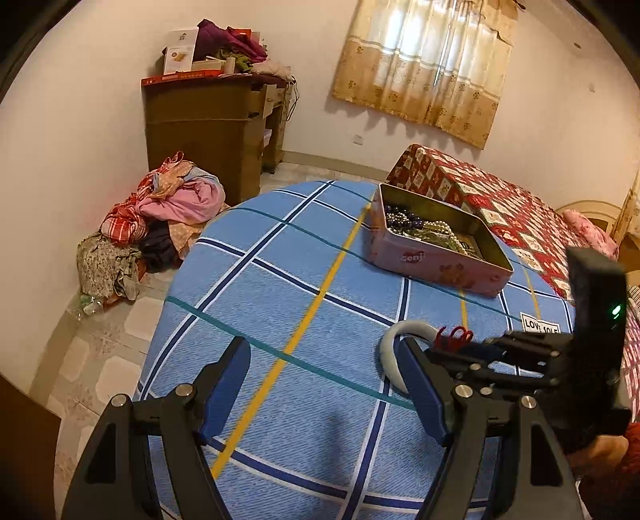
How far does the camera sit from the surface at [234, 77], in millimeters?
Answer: 741 millimetres
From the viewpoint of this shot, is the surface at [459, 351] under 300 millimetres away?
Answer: yes
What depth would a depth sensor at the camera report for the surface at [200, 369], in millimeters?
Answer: 147 millimetres
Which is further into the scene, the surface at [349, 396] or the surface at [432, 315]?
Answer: the surface at [432, 315]
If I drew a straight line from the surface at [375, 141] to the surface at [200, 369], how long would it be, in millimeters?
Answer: 2321 millimetres
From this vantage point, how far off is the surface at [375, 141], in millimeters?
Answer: 1985 millimetres
